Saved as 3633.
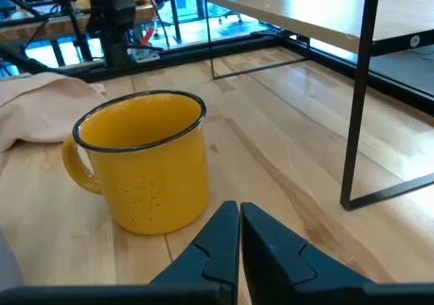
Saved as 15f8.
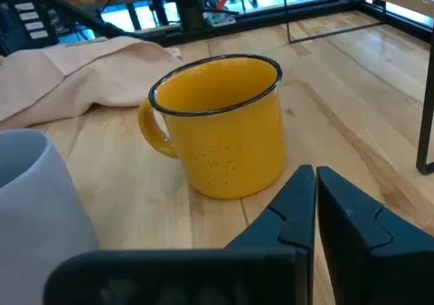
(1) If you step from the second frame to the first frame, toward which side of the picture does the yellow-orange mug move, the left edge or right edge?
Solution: Left edge
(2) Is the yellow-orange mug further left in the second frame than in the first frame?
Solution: No
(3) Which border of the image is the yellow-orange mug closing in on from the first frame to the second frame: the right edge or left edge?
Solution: Right edge
